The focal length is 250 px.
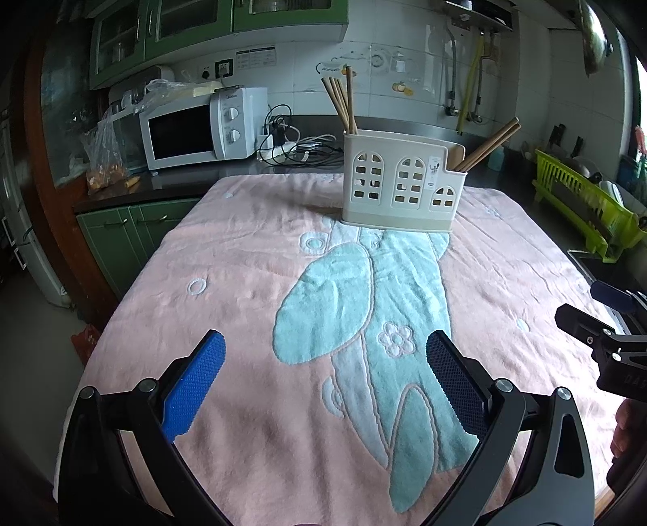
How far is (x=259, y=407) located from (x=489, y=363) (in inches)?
8.68

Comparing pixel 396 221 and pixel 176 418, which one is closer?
pixel 176 418

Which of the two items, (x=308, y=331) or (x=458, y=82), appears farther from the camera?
(x=458, y=82)

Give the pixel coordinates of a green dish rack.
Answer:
[586, 202]

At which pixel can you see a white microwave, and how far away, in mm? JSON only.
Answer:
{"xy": [198, 126], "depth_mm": 654}

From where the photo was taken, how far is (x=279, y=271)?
299mm

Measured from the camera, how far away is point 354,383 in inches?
7.58

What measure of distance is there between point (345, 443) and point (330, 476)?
0.097 feet

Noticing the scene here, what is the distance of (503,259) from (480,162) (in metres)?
0.882

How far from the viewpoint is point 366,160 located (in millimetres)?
327

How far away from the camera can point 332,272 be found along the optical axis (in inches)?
11.74

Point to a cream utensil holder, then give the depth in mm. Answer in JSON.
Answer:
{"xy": [398, 184], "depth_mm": 343}

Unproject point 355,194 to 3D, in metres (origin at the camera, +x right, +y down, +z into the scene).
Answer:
(0.044, -0.101, 0.364)

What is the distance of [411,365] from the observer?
0.205 meters

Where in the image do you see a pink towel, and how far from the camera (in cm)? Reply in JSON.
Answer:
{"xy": [251, 259], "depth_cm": 31.5}

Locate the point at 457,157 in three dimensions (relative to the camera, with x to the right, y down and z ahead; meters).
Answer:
(0.215, -0.170, 0.340)

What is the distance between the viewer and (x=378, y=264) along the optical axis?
315 millimetres

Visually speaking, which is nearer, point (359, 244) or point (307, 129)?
point (359, 244)

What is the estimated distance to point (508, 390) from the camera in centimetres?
5.6

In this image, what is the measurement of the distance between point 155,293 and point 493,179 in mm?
1037

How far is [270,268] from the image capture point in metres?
0.303
